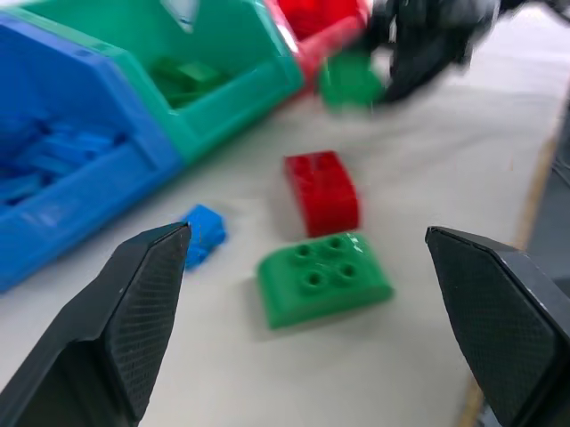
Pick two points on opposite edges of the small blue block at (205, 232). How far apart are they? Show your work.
Real size ≈ 2.9 cm
Opposite edges: (204, 206), (206, 258)
Size in the image = sqrt((206 - 204)^2 + (258 - 206)^2) = 52 px
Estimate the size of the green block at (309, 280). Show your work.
Real size ≈ 5.5 cm
Opposite edges: (261, 293), (377, 262)
Size in the image = sqrt((377 - 261)^2 + (293 - 262)^2) = 120 px
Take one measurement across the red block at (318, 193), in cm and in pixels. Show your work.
Real size ≈ 3.3 cm
Opposite edges: (296, 201), (351, 182)
Size in the image = sqrt((351 - 296)^2 + (201 - 182)^2) = 58 px
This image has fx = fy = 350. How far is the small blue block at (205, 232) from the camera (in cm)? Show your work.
Depth = focal length * real size / size in the image = 350 * 2.9 / 52 = 19.5 cm
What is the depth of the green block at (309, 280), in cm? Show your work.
Depth = focal length * real size / size in the image = 350 * 5.5 / 120 = 16.0 cm
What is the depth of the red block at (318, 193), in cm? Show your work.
Depth = focal length * real size / size in the image = 350 * 3.3 / 58 = 19.9 cm
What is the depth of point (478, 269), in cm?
7.8
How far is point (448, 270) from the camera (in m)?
0.091
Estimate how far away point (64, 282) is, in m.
0.178
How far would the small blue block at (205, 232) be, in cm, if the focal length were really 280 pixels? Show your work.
Depth = focal length * real size / size in the image = 280 * 2.9 / 52 = 15.6 cm
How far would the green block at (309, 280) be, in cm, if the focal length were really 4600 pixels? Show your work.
Depth = focal length * real size / size in the image = 4600 * 5.5 / 120 = 210.8 cm
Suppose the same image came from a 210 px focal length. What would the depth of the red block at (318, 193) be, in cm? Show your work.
Depth = focal length * real size / size in the image = 210 * 3.3 / 58 = 11.9 cm
